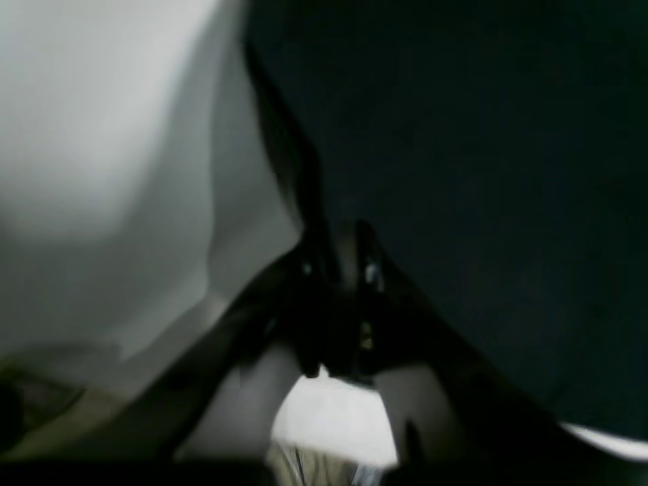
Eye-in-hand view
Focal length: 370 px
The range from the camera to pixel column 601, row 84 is 15.3 cm.
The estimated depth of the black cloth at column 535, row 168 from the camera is 15.3 cm.
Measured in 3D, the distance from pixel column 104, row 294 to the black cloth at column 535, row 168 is 18.5 cm.
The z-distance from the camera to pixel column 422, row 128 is 14.9 cm.
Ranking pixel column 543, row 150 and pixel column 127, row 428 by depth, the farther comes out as pixel column 543, row 150.
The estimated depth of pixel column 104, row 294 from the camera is 14.8 cm.
